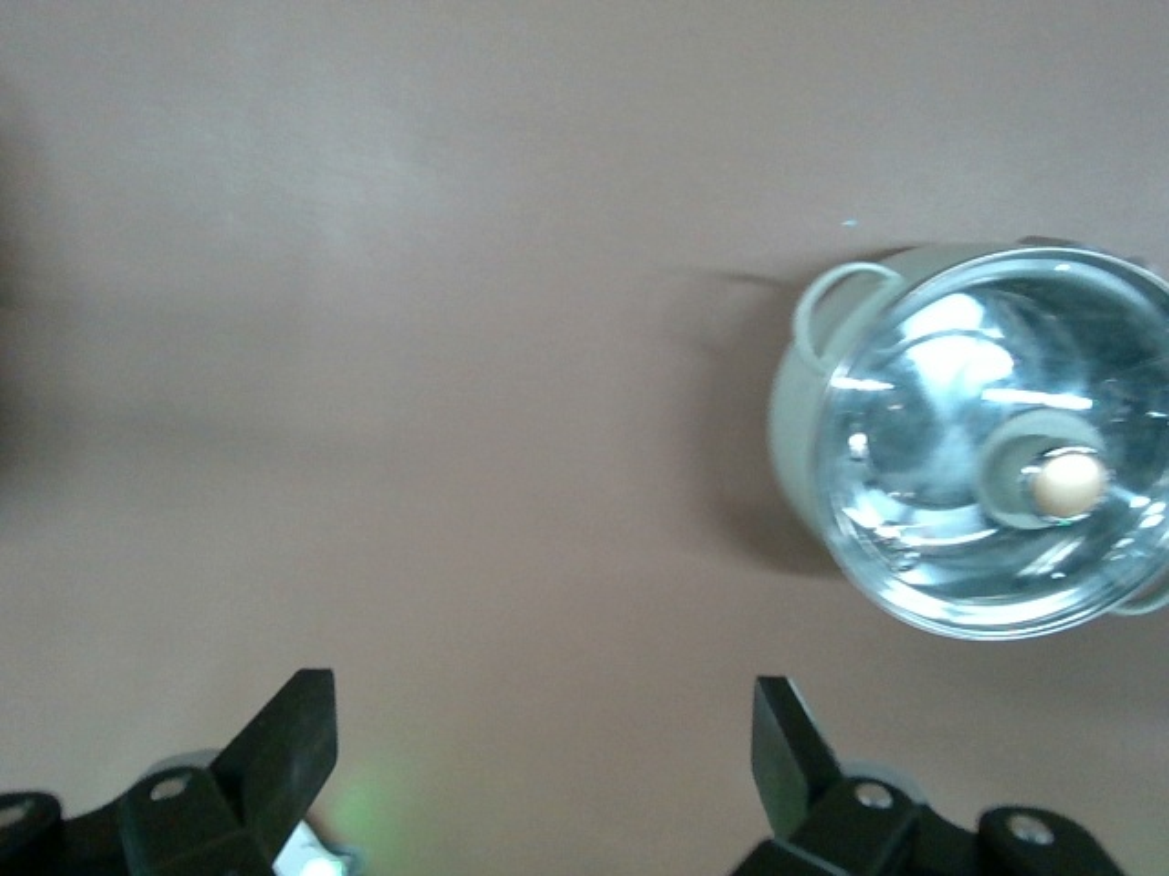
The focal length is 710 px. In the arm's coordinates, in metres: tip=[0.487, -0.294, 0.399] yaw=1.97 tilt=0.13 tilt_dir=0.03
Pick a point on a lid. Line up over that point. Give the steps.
Lid: at (992, 457)
Where the gripper would land: (600, 418)
Gap right in the picture ≈ 0.219 m
Gap up in the picture ≈ 0.006 m, after correcting for the viewing angle (in raw pixels, the point is below the landing spot)
Picture right, in the arm's axes = (cos(yaw), sin(yaw)) = (cos(1.97), sin(1.97)) = (-0.389, 0.921)
Picture up, in the arm's axes = (-sin(yaw), cos(yaw)) = (-0.921, -0.389)
Move = gap right · picture right + gap up · picture up = 0.219 · (-0.389, 0.921) + 0.006 · (-0.921, -0.389) = (-0.091, 0.199) m
Goal = tip + move = (0.487, -0.294) + (-0.091, 0.199) = (0.396, -0.095) m
Distance to move = √((-0.091)² + 0.199²) = 0.219 m
Lined up to begin with (within 0.02 m)? 0.219 ≥ 0.02, so no
